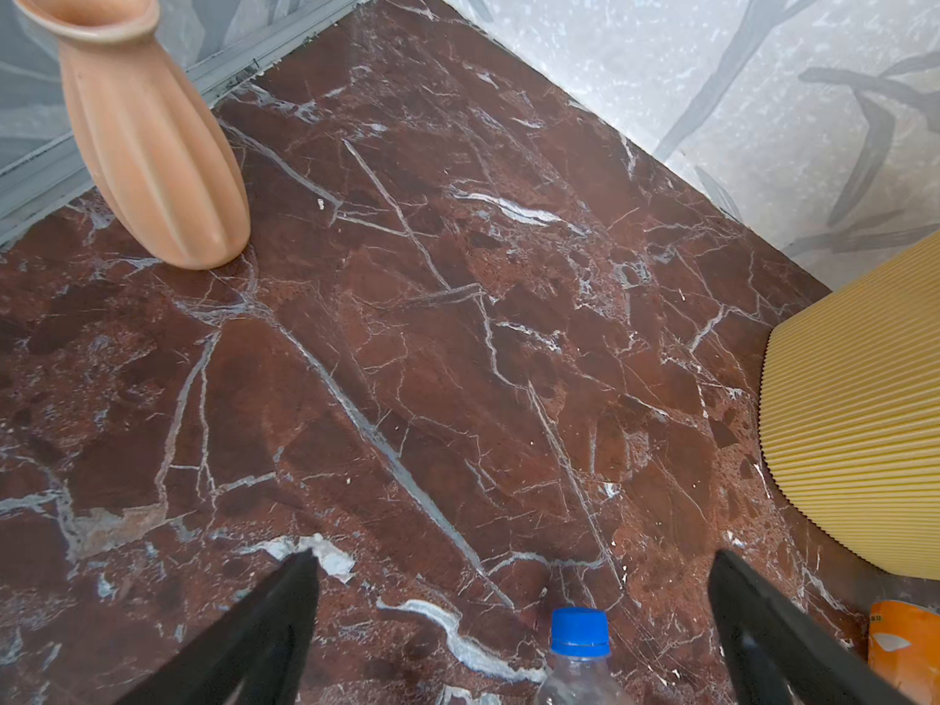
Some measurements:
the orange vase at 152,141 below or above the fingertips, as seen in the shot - Above.
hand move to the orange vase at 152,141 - Left by 0.147 m; up by 0.087 m; forward by 0.123 m.
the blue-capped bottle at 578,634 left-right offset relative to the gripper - Right by 0.036 m.
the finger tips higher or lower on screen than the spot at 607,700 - Higher.
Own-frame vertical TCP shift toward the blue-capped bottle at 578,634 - Down.
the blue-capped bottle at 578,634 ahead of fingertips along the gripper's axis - 0.058 m.
